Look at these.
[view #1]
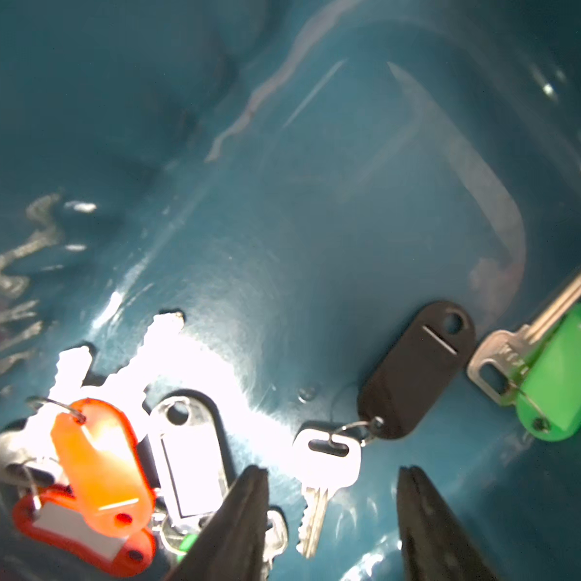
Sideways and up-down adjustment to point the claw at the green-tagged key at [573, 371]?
To aim the arm at the green-tagged key at [573, 371], jog it 0.079 metres to the right and 0.018 metres up.
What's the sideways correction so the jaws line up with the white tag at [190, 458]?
The horizontal offset in the image from the tool tip to the white tag at [190, 458] is 0.048 metres to the left.
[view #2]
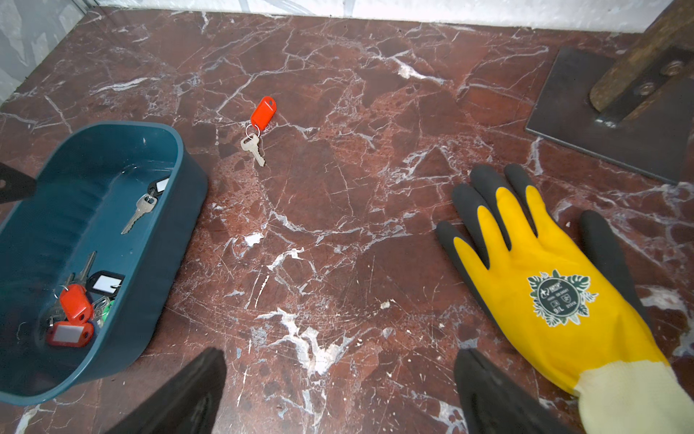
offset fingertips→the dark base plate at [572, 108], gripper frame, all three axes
The fingertips will meet the dark base plate at [572, 108] after a gripper-frame move of 0.272 metres to the right, 0.068 metres up and 0.248 metres forward.
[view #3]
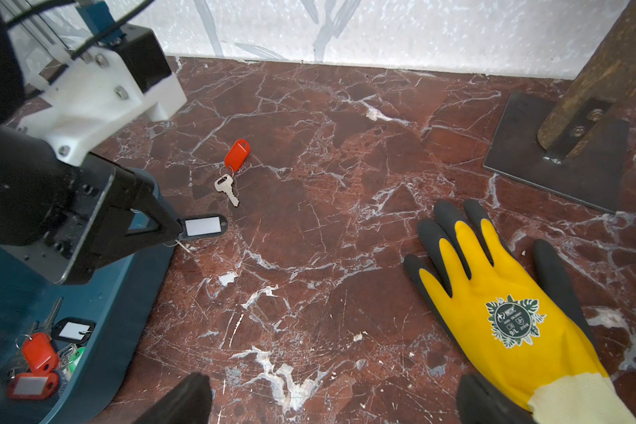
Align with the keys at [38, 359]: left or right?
Relative to the end effector, the keys at [38, 359] falls on the left.
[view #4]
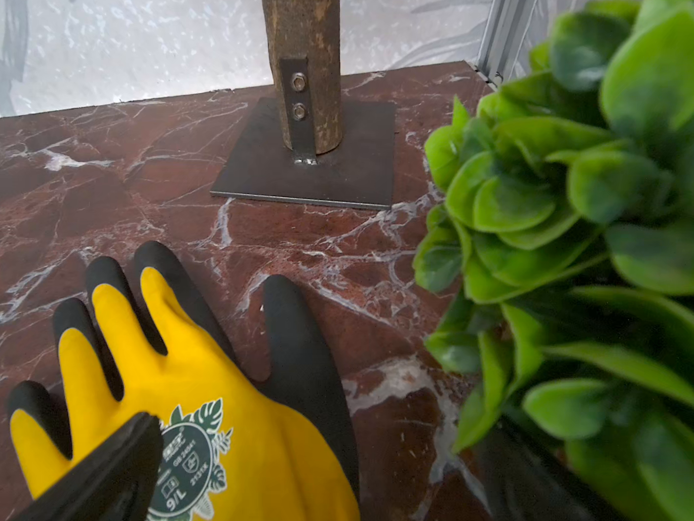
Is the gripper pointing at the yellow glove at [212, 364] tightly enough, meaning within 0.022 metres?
nope
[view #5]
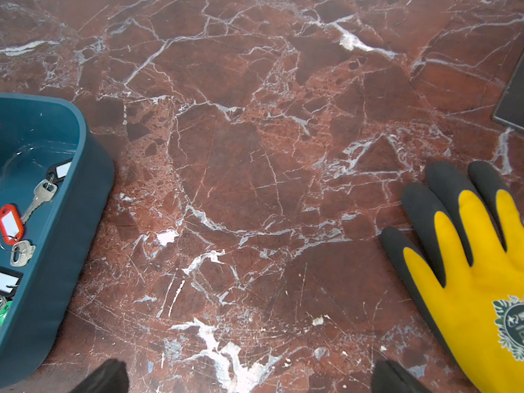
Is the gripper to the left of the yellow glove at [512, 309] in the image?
yep
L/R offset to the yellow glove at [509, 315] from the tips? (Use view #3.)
The lateral shift required before the jaws line up with the yellow glove at [509, 315] is 0.154 metres to the right.
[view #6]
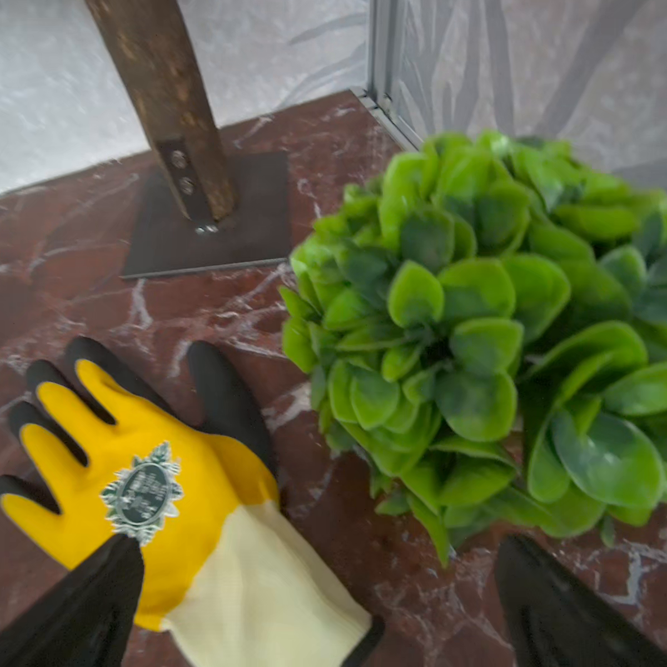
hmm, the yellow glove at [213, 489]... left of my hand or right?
With the gripper as reference, the yellow glove at [213, 489] sits to the left.
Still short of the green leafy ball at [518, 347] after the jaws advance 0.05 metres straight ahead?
nope
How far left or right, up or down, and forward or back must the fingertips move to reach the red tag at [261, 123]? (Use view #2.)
The end effector reaches the red tag at [261, 123] with its fingertips after moving 0.107 metres to the left, 0.048 metres up and 0.284 metres forward.
